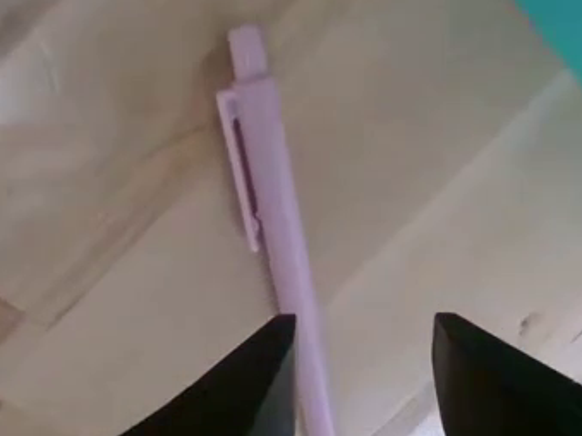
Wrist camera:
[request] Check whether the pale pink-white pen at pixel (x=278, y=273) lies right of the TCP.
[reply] No
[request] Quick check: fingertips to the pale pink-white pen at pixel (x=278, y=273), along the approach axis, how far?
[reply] 3.6 centimetres
